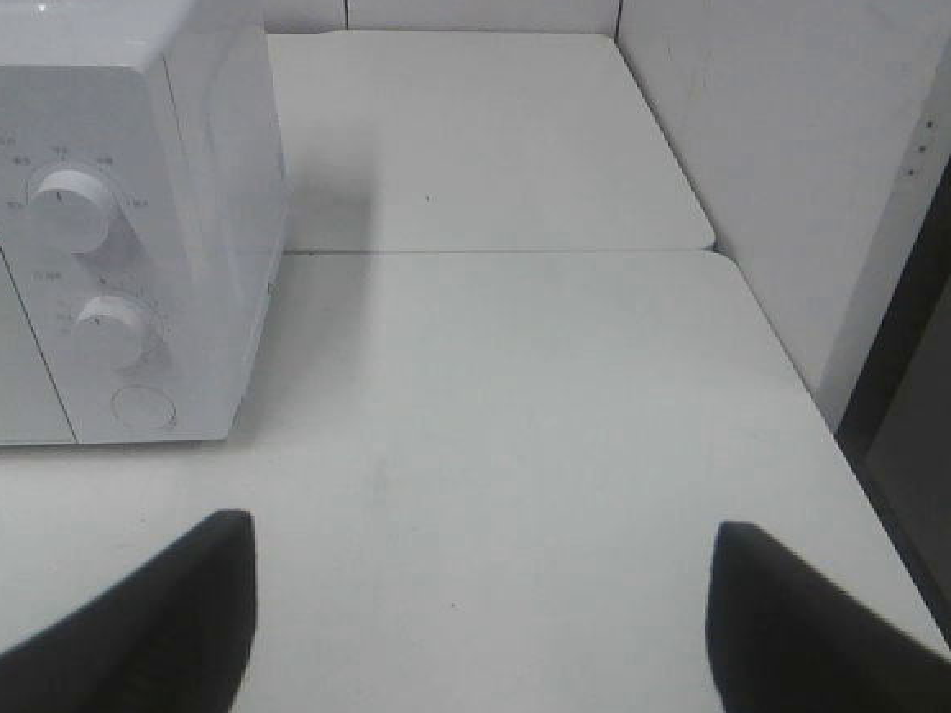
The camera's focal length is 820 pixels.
### Check whether the round button located at [73, 207] lies right of the TCP. (yes/no)
No.

### Estimate how far from the lens the round button located at [73, 207] is. [centimetres] A rough figure will do.
39

